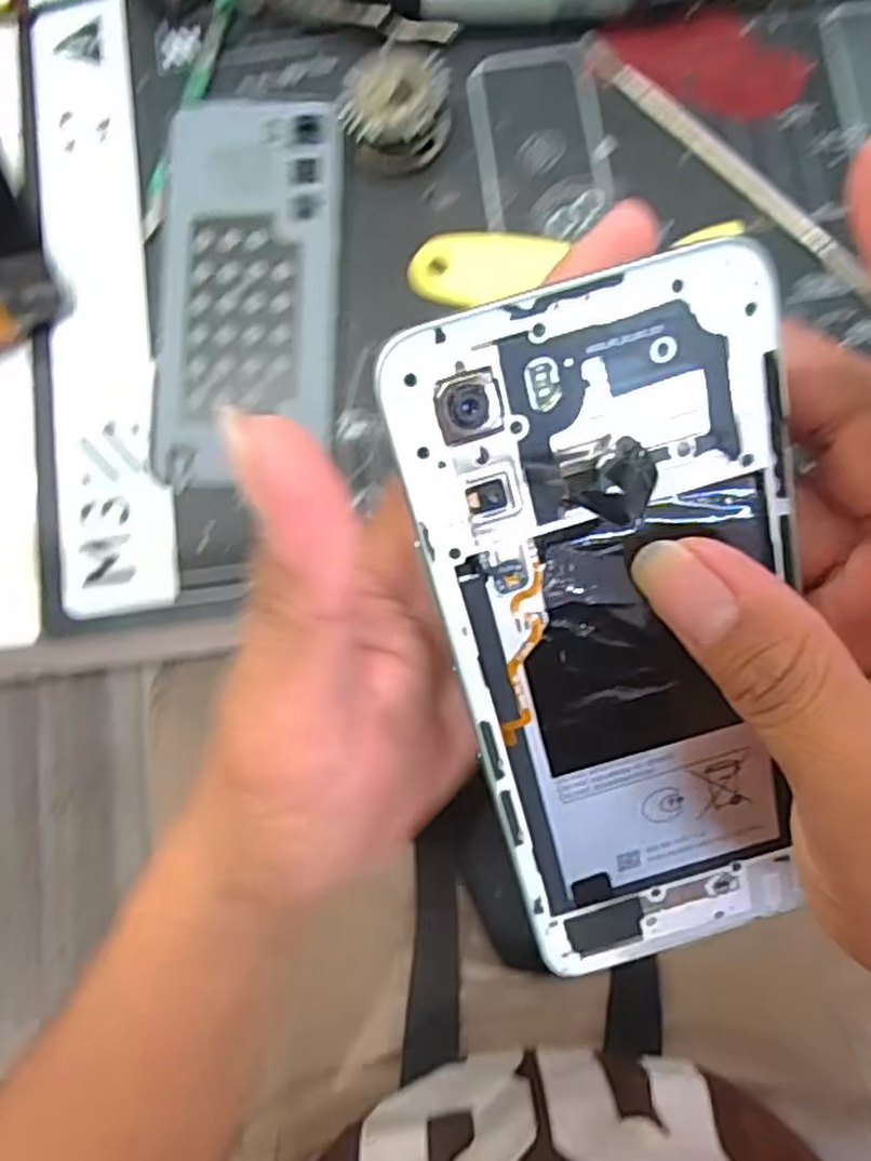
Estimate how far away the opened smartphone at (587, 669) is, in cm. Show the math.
Edge pixels: (559, 282), (745, 921)
True size across the line of sight ≈ 14.5 cm
Size in pixels = sqrt((745 - 559)^2 + (921 - 282)^2) = 666 px
Focal length ≈ 770 px
Depth = focal length * true size / size in pixels = 770 * 14.5 / 666 = 16.8 cm
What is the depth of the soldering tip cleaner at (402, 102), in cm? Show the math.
Edge pixels: (394, 44), (394, 175)
True size across the line of sight ≈ 5.2 cm
Size in pixels = 175 - 44 = 131 px
Depth = focal length * true size / size in pixels = 770 * 5.2 / 131 = 30.6 cm
